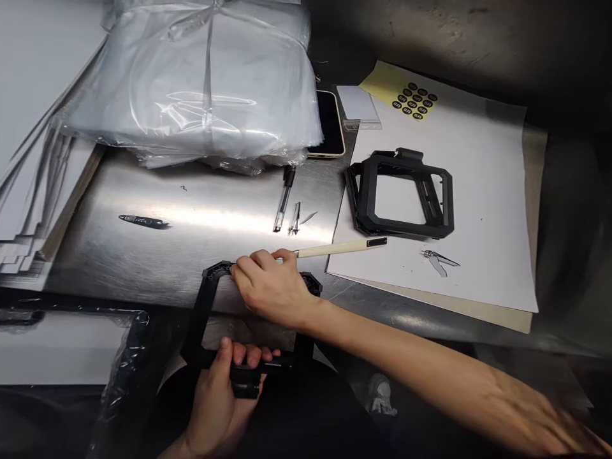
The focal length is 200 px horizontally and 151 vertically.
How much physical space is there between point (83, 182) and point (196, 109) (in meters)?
0.165

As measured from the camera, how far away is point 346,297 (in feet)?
0.932

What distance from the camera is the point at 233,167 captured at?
0.761 feet

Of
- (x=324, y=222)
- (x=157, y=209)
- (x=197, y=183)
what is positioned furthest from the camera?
(x=324, y=222)

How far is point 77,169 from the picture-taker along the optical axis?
16.1 cm

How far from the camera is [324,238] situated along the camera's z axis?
0.289 m

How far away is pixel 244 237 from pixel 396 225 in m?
0.199

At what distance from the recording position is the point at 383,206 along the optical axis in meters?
0.459

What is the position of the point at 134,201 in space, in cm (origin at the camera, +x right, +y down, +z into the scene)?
(-20.5, -4.5, 20.0)

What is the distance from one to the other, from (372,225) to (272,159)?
168mm

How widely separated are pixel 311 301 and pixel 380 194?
0.370 meters

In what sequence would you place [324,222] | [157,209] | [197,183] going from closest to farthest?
[157,209] < [197,183] < [324,222]

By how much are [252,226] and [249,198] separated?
0.052m

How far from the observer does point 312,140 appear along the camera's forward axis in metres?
0.245

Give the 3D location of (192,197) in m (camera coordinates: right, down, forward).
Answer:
(-0.144, -0.055, 0.231)

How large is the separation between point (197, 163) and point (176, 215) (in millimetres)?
99

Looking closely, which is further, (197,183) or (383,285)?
(383,285)

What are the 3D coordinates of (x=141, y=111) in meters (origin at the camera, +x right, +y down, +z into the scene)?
(-0.155, -0.151, 0.155)

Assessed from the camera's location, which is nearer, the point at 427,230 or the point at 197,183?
the point at 197,183

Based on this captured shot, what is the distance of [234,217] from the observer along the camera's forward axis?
0.814ft

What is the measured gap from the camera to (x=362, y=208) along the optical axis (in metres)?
0.286

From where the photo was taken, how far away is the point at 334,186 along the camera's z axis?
311 millimetres
